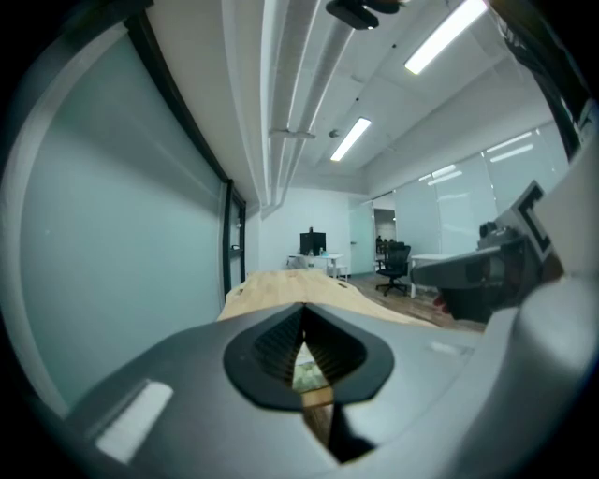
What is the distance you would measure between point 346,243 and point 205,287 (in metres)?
3.70

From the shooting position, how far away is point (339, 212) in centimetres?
409.1

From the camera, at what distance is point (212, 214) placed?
126.9 cm

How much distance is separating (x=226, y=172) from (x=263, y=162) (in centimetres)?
49.2

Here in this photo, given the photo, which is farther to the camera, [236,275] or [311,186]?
[311,186]

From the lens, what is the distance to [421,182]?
2.51 meters

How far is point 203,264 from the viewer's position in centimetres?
106.7

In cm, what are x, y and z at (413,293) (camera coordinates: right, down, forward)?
(214.4, 113.8, 219.7)

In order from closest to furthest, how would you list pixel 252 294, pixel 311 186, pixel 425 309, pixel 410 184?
pixel 252 294
pixel 425 309
pixel 410 184
pixel 311 186

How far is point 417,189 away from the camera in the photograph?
2627 mm

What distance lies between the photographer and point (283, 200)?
333.0cm

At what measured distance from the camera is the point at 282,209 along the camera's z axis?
3717 millimetres

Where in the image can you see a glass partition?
(113, 235)

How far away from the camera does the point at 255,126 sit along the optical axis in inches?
39.82

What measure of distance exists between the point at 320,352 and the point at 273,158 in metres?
1.76

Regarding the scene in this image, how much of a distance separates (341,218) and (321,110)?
2.80 meters

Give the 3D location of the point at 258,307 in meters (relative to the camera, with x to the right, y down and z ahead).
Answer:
(-0.203, 0.341, 0.600)

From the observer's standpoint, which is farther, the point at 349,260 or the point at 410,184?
the point at 349,260
